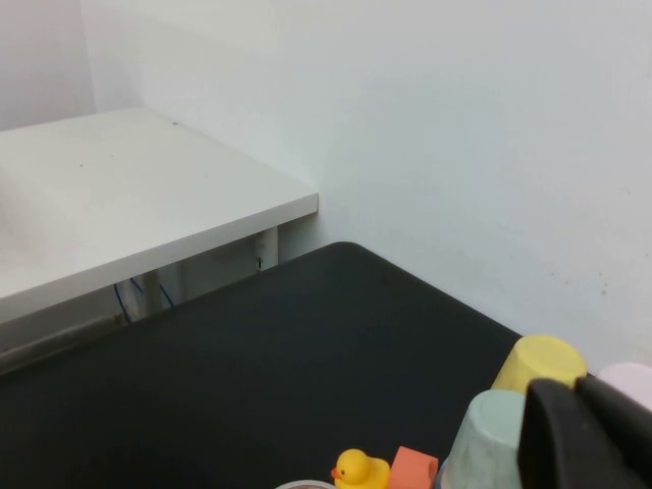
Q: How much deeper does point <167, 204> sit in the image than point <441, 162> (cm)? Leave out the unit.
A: 17.0
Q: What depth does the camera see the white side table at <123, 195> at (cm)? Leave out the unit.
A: 92.9
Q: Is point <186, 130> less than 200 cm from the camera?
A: Yes.
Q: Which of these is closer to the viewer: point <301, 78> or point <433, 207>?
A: point <433, 207>
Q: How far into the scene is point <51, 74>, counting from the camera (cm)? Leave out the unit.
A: 139.4
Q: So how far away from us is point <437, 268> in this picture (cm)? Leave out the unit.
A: 79.2
